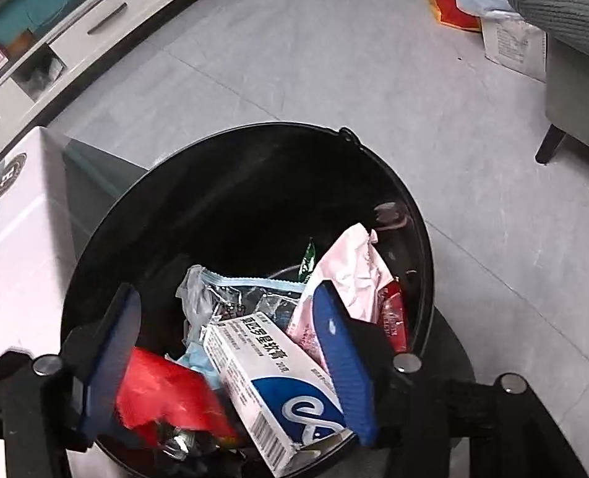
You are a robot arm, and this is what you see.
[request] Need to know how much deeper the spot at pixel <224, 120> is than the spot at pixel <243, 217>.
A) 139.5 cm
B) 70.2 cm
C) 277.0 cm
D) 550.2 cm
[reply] B
